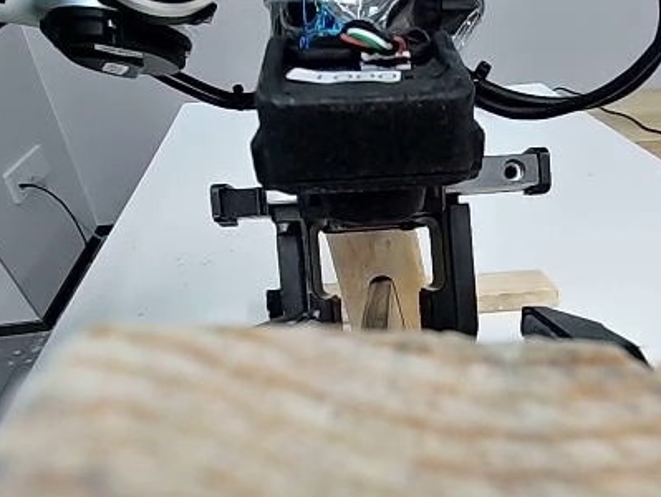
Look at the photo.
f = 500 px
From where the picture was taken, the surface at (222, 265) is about 514 millimeters away.
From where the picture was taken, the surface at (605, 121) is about 805 millimeters away.
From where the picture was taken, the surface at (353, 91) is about 116 millimeters away.
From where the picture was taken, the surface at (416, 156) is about 113 millimeters away.
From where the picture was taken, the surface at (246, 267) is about 504 millimeters away.
